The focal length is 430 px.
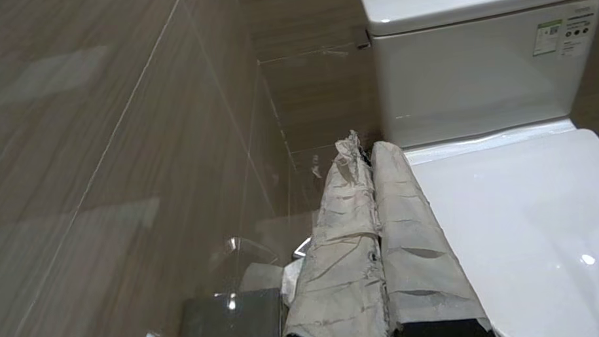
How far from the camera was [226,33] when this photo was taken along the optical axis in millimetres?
814

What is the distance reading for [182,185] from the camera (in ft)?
1.647

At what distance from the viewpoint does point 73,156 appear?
32.4 cm

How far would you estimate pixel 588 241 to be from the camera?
650 millimetres

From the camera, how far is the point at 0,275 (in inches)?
9.60

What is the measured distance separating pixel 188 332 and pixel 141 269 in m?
0.089

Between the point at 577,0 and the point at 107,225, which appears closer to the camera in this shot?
the point at 107,225

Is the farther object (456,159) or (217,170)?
(456,159)

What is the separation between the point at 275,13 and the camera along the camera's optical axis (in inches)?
38.78

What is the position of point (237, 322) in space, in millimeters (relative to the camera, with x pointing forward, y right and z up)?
(420, -61, -152)

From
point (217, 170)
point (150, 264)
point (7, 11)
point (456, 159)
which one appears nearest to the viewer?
point (7, 11)

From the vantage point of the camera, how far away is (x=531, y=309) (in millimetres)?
598

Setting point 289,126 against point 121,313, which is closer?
point 121,313

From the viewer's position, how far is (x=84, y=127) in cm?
34.2

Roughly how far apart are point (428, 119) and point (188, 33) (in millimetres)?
508

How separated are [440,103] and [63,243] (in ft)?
2.411

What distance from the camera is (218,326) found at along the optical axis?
0.423 m

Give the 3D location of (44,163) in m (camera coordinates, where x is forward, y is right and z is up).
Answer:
(0.292, -0.168, 0.003)

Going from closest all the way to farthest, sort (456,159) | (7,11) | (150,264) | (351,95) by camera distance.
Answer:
(7,11), (150,264), (456,159), (351,95)

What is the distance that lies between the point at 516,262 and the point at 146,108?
0.588m

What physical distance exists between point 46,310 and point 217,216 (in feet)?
1.095

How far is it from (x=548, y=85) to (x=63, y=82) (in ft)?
2.780

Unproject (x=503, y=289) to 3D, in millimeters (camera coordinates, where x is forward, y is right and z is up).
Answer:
(632, 316, -188)
